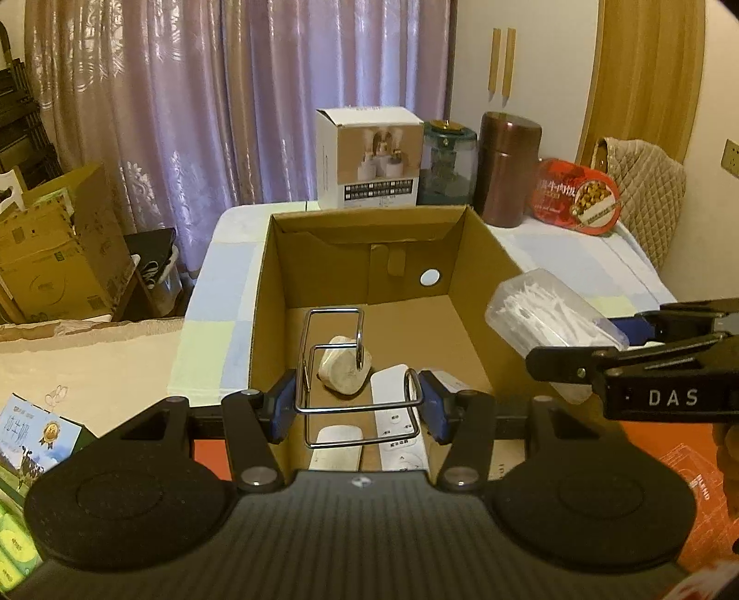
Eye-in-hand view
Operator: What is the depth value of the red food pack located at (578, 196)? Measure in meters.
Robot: 0.561 meters
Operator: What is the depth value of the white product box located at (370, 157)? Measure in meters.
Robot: 0.462 meters
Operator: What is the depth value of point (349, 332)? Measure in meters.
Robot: 0.390 meters
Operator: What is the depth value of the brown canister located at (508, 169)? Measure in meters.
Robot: 0.524 meters
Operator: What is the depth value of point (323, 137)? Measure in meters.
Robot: 0.480 meters
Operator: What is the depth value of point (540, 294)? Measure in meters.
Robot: 0.193 meters
